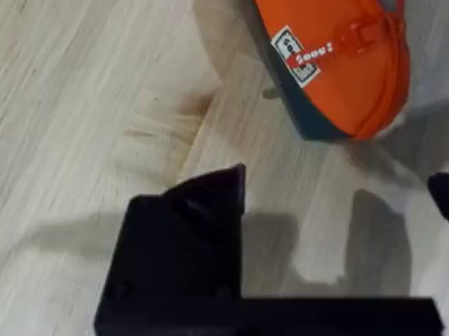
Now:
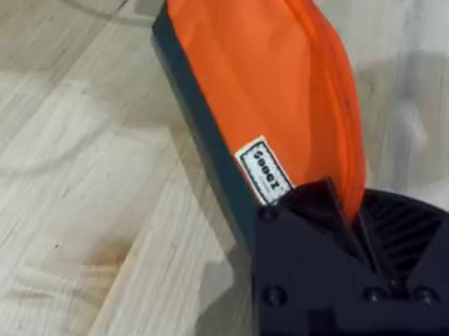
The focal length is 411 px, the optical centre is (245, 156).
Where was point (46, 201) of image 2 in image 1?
[144, 63]
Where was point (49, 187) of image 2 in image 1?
[145, 52]
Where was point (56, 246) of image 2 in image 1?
[155, 99]
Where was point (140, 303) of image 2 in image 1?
[220, 144]
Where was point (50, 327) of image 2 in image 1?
[157, 156]
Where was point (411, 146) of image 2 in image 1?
out of view
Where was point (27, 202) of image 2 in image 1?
[130, 64]
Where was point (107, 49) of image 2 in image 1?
out of view
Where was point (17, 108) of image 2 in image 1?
out of view
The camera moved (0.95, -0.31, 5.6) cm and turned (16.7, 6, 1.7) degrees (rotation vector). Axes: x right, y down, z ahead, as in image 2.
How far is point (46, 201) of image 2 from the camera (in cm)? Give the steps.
In image 1: (144, 63)
Lens distortion: small
Corrected for the turn = (144, 63) rotated by (-16.7, -6, -1.7) degrees = (99, 187)
Disparity in x = 99 - 46 = 53 px
Pixels from centre = 99 - 245 = -146 px
Depth = (focal length * move right - pixels from centre * move ahead) / disparity = (411 * 0.95 - (-146) * 5.6) / 53 = (390.45 - (-817.6)) / 53 = 1208.05 / 53 = 22.8 cm
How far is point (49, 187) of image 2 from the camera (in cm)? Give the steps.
In image 1: (145, 52)
Lens distortion: small
Corrected for the turn = (145, 52) rotated by (-16.7, -6, -1.7) degrees = (100, 176)
Disparity in x = 100 - 49 = 51 px
Pixels from centre = 100 - 245 = -145 px
Depth = (focal length * move right - pixels from centre * move ahead) / disparity = (411 * 0.95 - (-145) * 5.6) / 51 = (390.45 - (-812)) / 51 = 1202.45 / 51 = 23.6 cm
